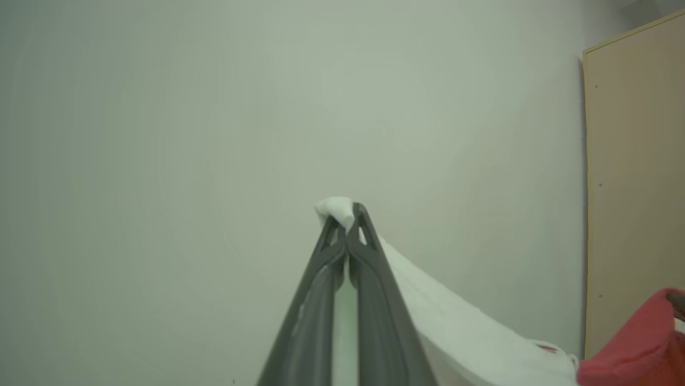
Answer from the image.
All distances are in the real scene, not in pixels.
The Euclidean distance from the spot at pixel (x=267, y=61) to the spot at pixel (x=198, y=67) measures 11.5 centimetres.
Relative to the camera, the spot at pixel (x=103, y=93) sits at a depth of 37.3 centimetres.
The spot at pixel (x=198, y=67) sits 41.8 centimetres from the camera.
The camera is separated from the spot at pixel (x=333, y=124) by 51.2 centimetres.
The camera is separated from the spot at pixel (x=255, y=23) by 45.1 centimetres.
Of the two, the spot at pixel (x=267, y=61) and the spot at pixel (x=129, y=87), the farther is the spot at pixel (x=267, y=61).
The z-distance from the camera to the spot at pixel (x=88, y=96) is 36.8 centimetres.
